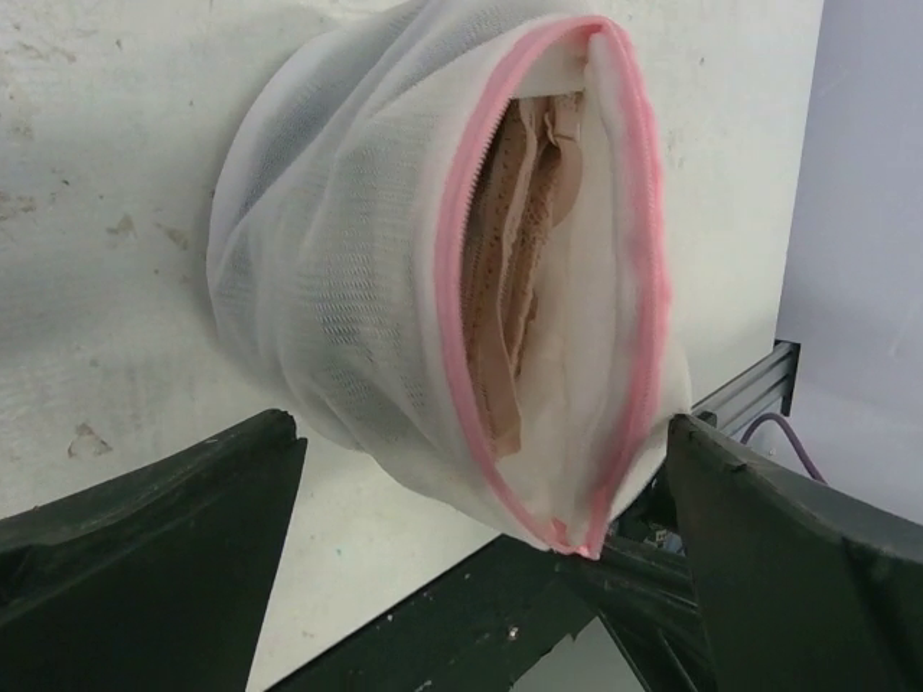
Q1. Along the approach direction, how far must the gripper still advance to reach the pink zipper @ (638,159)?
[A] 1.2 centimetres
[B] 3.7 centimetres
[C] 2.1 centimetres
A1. B

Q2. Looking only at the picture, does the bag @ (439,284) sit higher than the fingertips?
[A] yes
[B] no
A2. A

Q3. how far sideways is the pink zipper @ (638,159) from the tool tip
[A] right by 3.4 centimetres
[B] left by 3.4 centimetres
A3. A

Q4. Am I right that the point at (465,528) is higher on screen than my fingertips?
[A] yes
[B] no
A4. B

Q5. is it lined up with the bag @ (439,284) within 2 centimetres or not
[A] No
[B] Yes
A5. A

